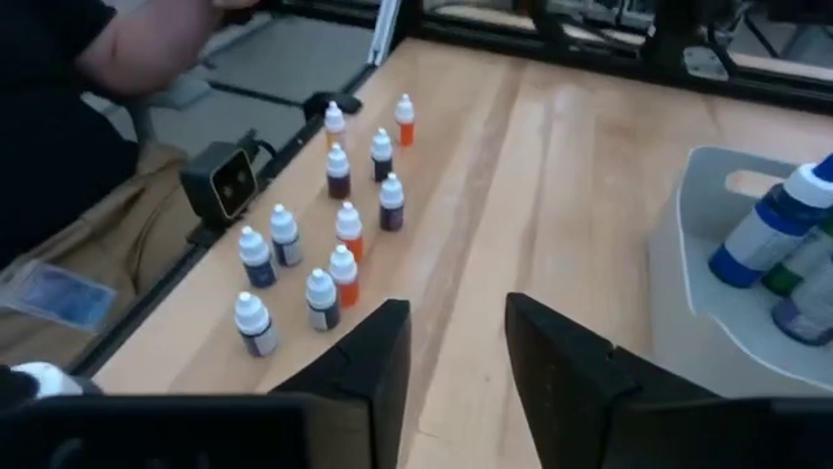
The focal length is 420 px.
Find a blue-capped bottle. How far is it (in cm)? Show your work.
Pixel: (794, 206)
Edge pixels: (760, 201), (800, 241)
Apparent size = √((800 - 760)² + (241 - 201)²) = 57 px
True size ≈ 3.6 cm
Depth = focal length × true size / apparent size = 420 × 3.6 / 57 = 26.5 cm
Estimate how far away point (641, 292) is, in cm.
31.0
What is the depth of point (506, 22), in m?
0.650
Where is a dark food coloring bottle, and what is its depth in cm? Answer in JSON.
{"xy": [392, 194], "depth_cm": 31.7}
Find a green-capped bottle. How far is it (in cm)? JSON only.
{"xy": [782, 279], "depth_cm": 30.4}
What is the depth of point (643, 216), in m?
0.370
